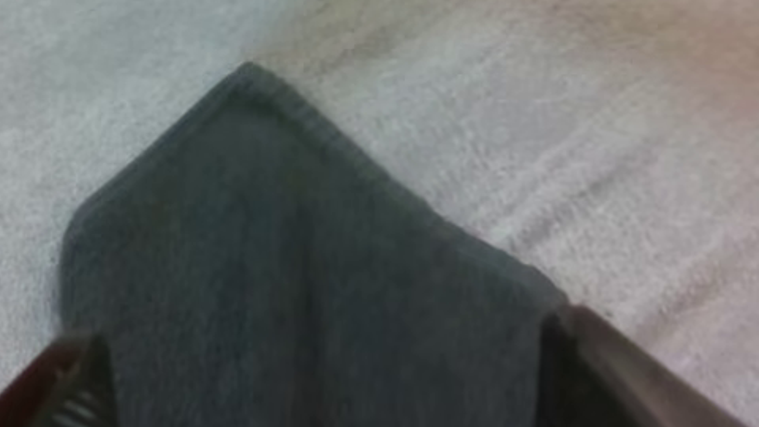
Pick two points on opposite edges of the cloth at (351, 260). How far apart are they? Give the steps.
Real size ≈ 21.7 cm
Opposite edges: (62, 260), (513, 260)
Size in pixels = 513 - 62 = 451 px
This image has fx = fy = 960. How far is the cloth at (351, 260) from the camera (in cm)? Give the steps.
Depth = focal length * real size / size in pixels = 960 * 21.7 / 451 = 46.2 cm
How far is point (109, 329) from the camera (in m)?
0.426
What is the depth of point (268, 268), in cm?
45.4
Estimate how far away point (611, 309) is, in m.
0.469
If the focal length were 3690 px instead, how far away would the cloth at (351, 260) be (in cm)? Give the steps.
Depth = focal length * real size / size in pixels = 3690 * 21.7 / 451 = 177.5 cm
